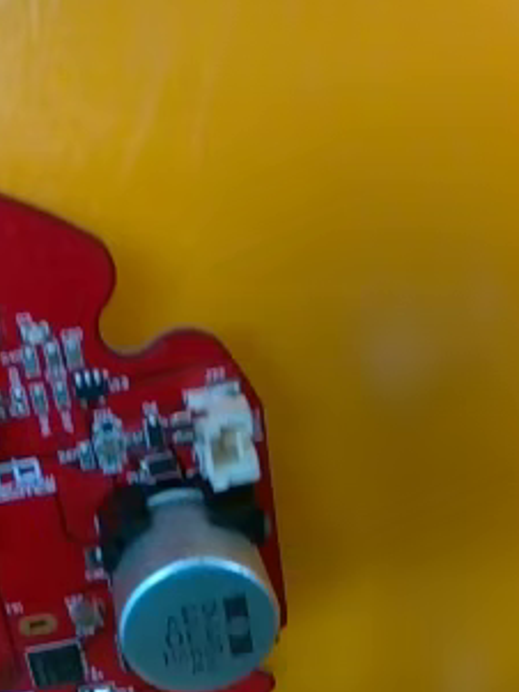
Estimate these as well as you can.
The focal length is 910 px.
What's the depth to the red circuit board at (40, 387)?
90 mm, roughly.
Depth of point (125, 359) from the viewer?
Roughly 92 mm.
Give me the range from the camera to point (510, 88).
I'd say 107 mm.
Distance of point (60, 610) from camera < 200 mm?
yes
